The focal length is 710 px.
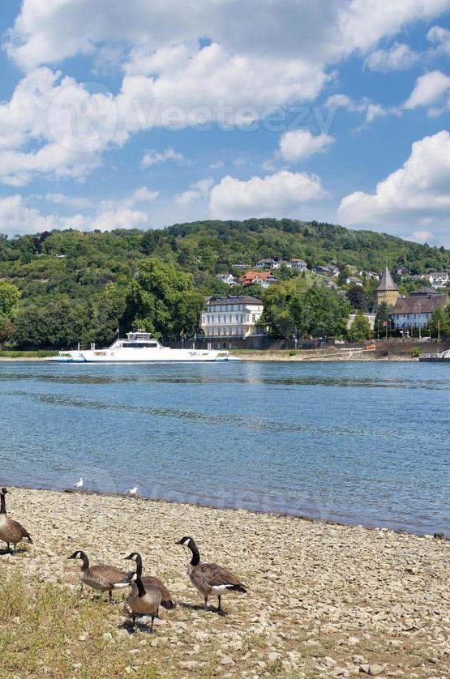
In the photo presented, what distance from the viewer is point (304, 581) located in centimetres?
1147

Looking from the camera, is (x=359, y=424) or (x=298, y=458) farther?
(x=359, y=424)

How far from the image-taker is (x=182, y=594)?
1041 centimetres

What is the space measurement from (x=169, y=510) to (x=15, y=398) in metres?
41.5

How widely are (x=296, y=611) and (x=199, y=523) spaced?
20.6ft

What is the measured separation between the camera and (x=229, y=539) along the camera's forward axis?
47.0ft

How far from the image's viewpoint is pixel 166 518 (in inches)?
653

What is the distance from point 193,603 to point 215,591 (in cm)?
88

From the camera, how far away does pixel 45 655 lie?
24.8 ft

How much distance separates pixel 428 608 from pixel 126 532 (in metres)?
6.65

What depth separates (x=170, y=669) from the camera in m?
7.53

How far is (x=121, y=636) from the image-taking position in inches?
329

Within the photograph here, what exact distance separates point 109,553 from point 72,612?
12.3ft

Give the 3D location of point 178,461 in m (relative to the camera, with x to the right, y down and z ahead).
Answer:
(-1.73, 4.58, 26.54)

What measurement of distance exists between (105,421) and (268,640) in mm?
32631

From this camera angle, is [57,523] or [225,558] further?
[57,523]

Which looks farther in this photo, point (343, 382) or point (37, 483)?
point (343, 382)

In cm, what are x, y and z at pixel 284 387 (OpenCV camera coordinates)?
(562, 461, 6702)

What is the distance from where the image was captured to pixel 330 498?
64.5 ft

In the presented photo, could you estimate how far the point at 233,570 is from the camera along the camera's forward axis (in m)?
11.9

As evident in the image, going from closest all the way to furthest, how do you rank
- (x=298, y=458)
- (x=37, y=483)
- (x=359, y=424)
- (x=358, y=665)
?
(x=358, y=665) < (x=37, y=483) < (x=298, y=458) < (x=359, y=424)

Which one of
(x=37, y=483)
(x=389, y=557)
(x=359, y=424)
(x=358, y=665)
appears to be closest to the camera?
(x=358, y=665)

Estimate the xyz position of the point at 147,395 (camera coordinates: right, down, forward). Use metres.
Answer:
(-6.61, 4.79, 60.75)
